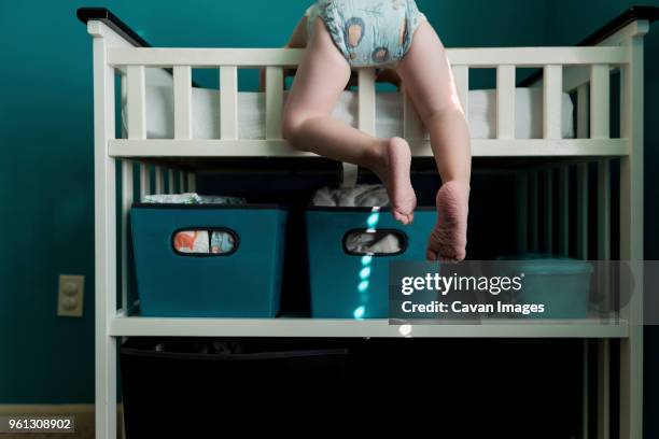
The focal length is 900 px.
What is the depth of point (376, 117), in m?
1.567
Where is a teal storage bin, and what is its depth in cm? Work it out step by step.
Location: (209, 271)
Edge pixels: (135, 258), (282, 263)
Span in pixels = sqrt((282 - 135)^2 + (263 - 258)^2) = 147 px
Real span: about 25.5 cm
Distance = focal length * real span / span in pixels = 900 * 25.5 / 147 = 156.1 cm
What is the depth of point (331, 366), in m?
1.510
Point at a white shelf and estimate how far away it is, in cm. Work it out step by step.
Location: (359, 326)
Edge pixels: (109, 330), (626, 330)
Span in pixels = 626 - 109 = 517 px
Real span: about 88.9 cm
Distance = focal length * real span / span in pixels = 900 * 88.9 / 517 = 154.8 cm
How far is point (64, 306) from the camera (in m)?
2.027
